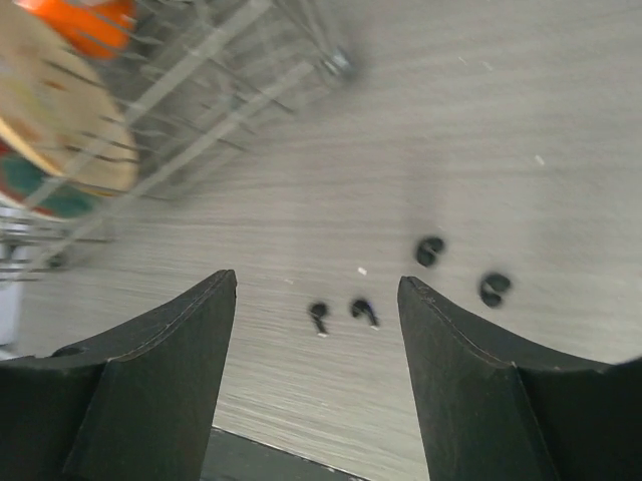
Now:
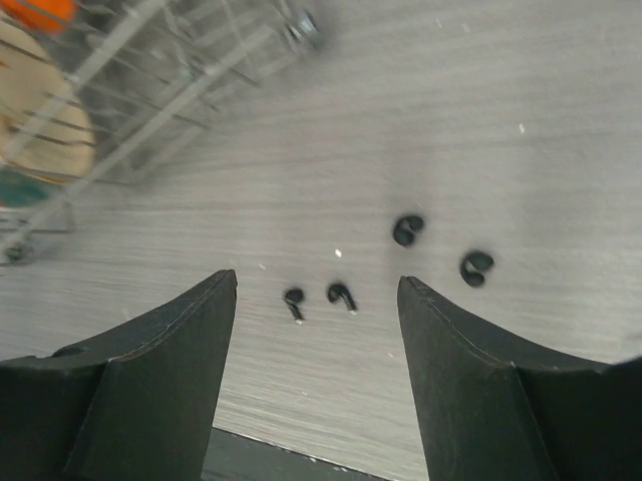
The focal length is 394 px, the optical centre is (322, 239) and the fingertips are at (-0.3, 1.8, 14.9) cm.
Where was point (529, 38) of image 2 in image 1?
[547, 77]
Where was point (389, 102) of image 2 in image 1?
[414, 132]
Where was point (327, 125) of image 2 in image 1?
[355, 151]
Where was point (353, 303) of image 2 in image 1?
[375, 319]
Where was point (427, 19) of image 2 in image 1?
[452, 57]
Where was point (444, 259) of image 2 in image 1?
[464, 279]
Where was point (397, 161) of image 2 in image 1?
[420, 187]
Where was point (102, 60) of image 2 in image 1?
[162, 93]
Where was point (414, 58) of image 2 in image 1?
[439, 92]
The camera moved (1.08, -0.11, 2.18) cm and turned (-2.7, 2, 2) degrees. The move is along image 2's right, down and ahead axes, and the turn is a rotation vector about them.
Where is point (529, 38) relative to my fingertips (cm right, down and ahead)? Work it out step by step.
Same point in image 1: (547, 77)
Lens distortion: small
With the camera's turn undone = (547, 77) rotated by (2.7, -2, -2) degrees = (528, 51)
Shift in y = 51 - 38 = 13 px
Pixels from centre = 51 - 239 = -188 px
Depth = (focal length × move down - pixels from centre × move ahead) / shift = (394 × (-0.11) - (-188) × 2.18) / 13 = (-43.34 - (-409.84)) / 13 = 366.5 / 13 = 28.2 cm
Right of the camera ≈ 15.0 cm
Down from the camera ≈ -14.6 cm
From the fingertips = (right, down, depth) - fingertips = (15.0, -14.6, 28.2) - (-0.3, 1.8, 14.9) = (15.3, -16.4, 13.3) cm
Between the fingers? no
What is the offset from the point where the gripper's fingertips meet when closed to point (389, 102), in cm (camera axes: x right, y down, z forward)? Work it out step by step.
Same point in image 1: (414, 132)
Lens distortion: small
With the camera's turn undone = (414, 132) rotated by (2.7, -2, -2) degrees = (397, 110)
Shift in x = 397 - 389 = 8 px, too small to triangulate
Depth by eye ≈ 32.4 cm
Right of the camera ≈ 5.6 cm
Down from the camera ≈ -11.4 cm
From the fingertips = (right, down, depth) - fingertips = (5.6, -11.4, 32.4) - (-0.3, 1.8, 14.9) = (5.9, -13.2, 17.5) cm
Between the fingers? no
